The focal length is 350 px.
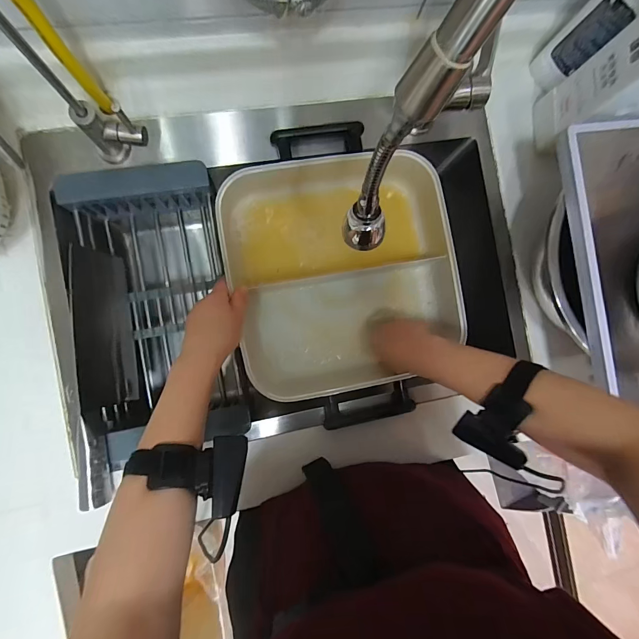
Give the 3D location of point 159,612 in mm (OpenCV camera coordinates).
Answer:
(-113, 207, 247)

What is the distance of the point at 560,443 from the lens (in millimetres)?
294

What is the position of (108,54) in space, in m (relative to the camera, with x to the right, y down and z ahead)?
(-0.251, -0.316, 0.417)

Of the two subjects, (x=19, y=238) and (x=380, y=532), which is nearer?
(x=380, y=532)

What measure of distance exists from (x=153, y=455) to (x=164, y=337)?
27.1cm

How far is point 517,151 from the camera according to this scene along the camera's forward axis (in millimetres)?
530

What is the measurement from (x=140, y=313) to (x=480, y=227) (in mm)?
539

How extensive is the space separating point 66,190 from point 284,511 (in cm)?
48.2

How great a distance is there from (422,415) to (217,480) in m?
0.305

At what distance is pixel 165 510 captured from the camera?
0.280 m

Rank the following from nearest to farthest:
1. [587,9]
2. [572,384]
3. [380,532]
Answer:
[572,384] → [380,532] → [587,9]

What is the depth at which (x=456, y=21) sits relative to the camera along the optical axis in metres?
0.172

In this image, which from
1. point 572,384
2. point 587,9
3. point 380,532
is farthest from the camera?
point 587,9

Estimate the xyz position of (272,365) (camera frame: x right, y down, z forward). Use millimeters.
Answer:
(-69, 69, 517)

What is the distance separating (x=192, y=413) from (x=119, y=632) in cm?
15.7

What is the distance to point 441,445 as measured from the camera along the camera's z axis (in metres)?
0.504

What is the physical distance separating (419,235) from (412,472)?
345mm

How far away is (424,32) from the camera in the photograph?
1.522 ft

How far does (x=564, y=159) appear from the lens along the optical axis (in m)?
0.413

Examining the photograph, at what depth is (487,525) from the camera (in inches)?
14.13

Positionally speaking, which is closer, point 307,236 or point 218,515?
point 218,515

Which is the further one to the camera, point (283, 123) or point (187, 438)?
point (283, 123)

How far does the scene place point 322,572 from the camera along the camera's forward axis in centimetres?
29.8
